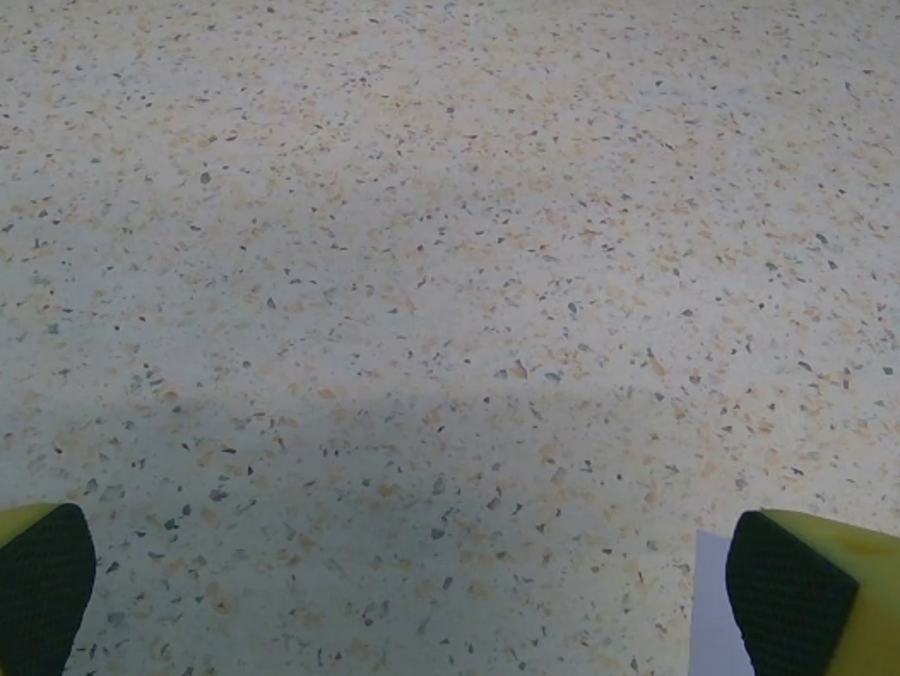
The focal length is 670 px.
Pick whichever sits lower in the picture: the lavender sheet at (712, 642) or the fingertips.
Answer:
the lavender sheet at (712, 642)
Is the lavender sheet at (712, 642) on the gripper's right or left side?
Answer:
right
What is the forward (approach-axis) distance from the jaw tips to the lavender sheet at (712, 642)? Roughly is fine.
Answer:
3 cm
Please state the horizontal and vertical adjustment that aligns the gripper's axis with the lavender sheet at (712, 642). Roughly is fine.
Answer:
right: 7 cm, down: 6 cm
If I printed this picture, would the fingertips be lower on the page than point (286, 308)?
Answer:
yes
